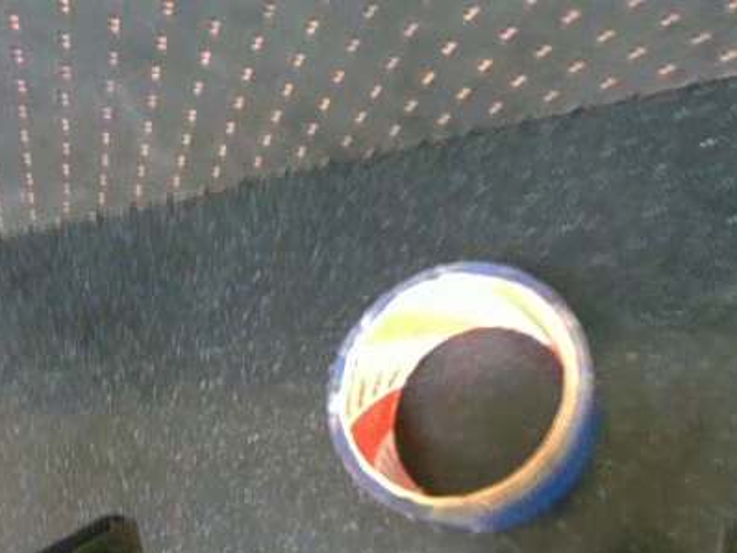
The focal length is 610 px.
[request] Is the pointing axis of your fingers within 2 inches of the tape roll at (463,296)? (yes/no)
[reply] yes
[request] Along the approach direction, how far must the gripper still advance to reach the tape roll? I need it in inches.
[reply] approx. 5.5 inches
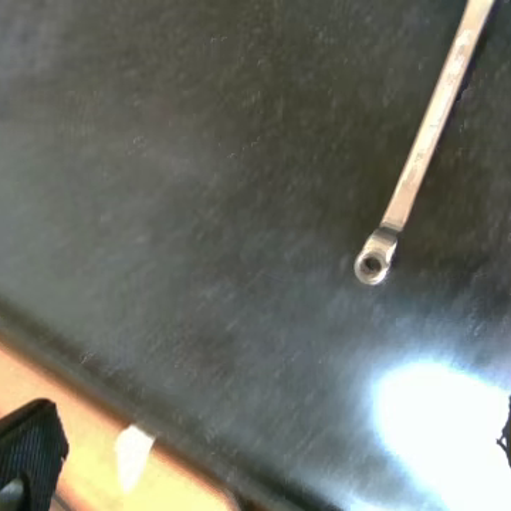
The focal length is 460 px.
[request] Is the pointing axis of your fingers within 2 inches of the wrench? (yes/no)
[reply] no
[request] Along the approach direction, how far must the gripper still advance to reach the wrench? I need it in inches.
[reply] approx. 6.6 inches
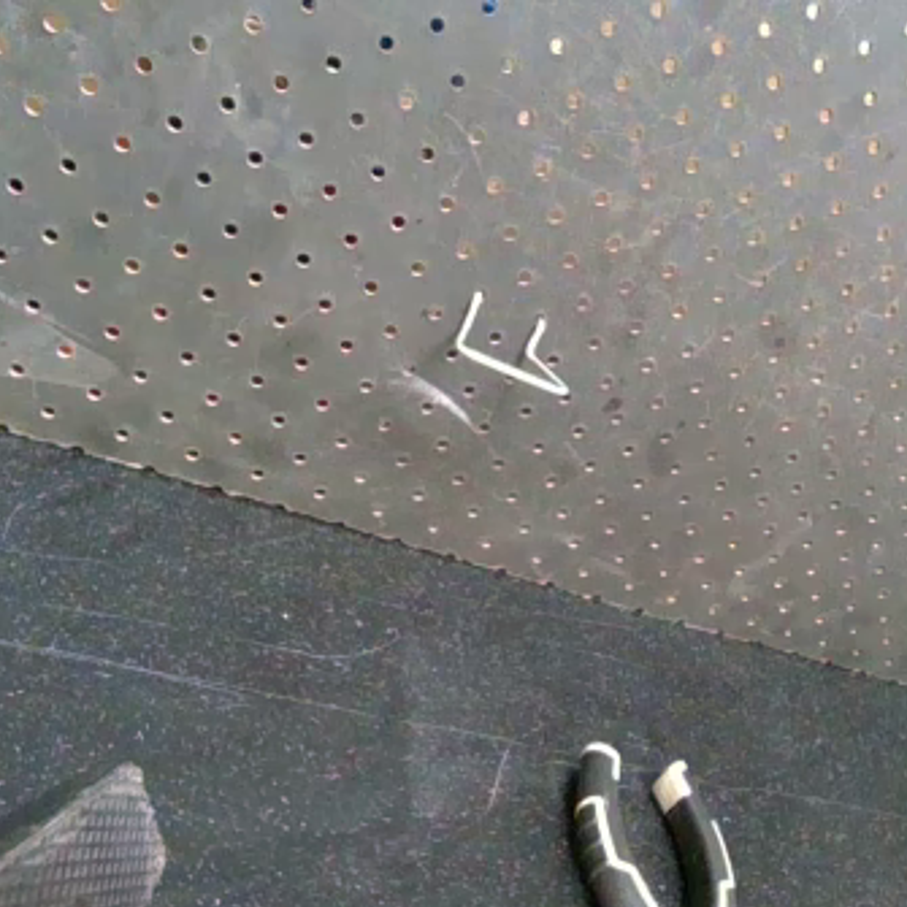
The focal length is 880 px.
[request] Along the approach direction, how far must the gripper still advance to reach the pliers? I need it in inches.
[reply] approx. 5.4 inches
